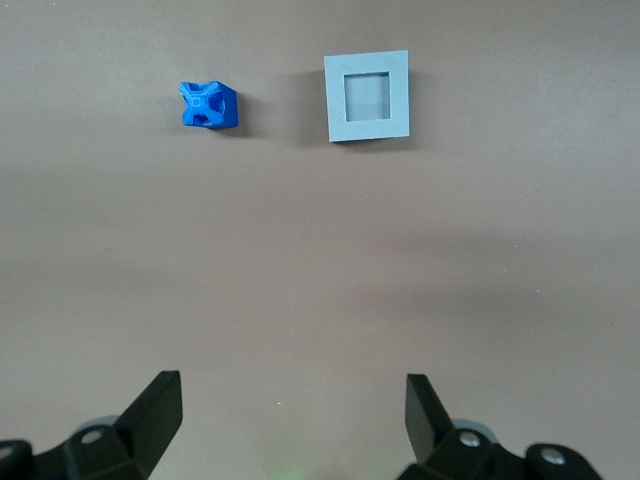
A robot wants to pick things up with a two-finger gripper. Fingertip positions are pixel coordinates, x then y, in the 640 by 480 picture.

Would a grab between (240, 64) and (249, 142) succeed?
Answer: No

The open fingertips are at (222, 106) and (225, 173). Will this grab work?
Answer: No

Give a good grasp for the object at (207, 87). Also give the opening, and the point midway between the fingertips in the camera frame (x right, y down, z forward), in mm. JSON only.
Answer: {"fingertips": [[176, 79], [234, 131]], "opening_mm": 87, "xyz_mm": [-139, -158, 450]}

